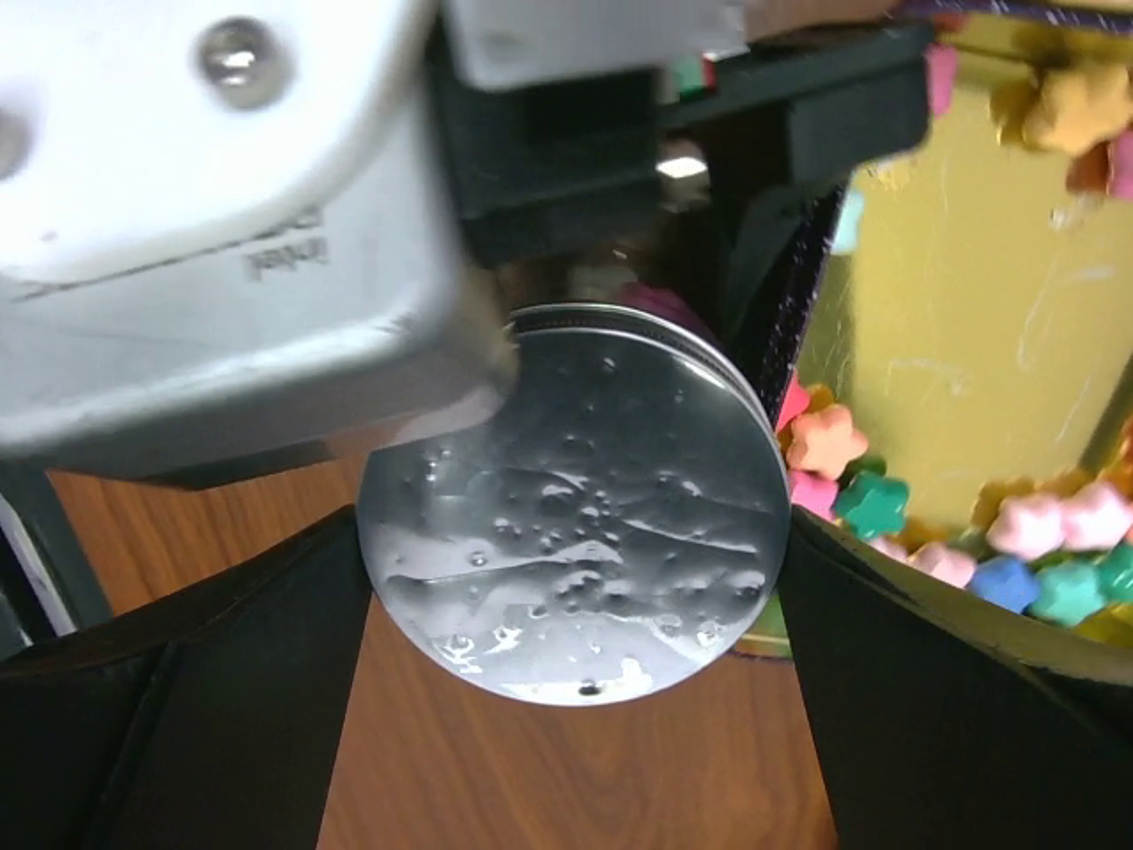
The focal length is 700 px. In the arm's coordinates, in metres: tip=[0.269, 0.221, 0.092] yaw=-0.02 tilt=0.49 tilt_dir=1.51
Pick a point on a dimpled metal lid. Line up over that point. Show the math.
Dimpled metal lid: at (576, 549)
Spot straight below the gripper: (574, 519)
Gap right in the image ≈ 0.000 m
Gap up in the image ≈ 0.002 m
Image right, in the arm's axes = (cos(yaw), sin(yaw)) = (cos(-0.02), sin(-0.02)) = (1.000, -0.020)
Image up, in the arm's axes = (-sin(yaw), cos(yaw)) = (0.020, 1.000)
Move = gap right × image right + gap up × image up = 0.000 × (1.000, -0.020) + 0.002 × (0.020, 1.000) = (0.000, 0.002) m
Goal = tip + move = (0.269, 0.221) + (0.000, 0.002) = (0.269, 0.223) m
Distance to move = √(0.000² + 0.002²) = 0.002 m
Lined up already (within 0.02 m)? 0.002 < 0.02, so yes
